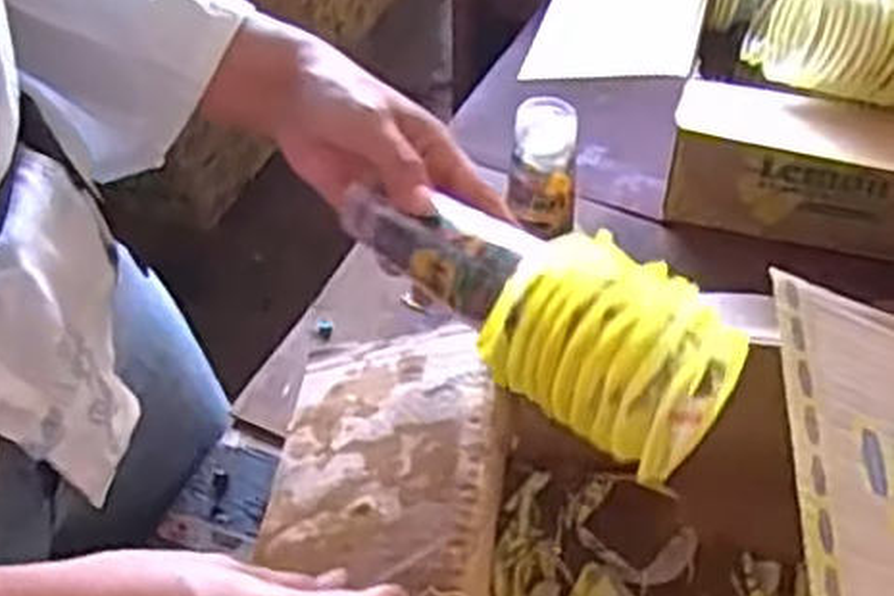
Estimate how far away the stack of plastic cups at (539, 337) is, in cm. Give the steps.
Edges: (355, 187), (707, 433)
Actual span ≈ 19.6 cm
Span in pixels = √((707 − 355)² + (433 − 187)²) = 429 px
Focal length ≈ 1100 px
Distance = focal length × actual span ÷ span in pixels = 1100 × 19.6 ÷ 429 = 50.3 cm
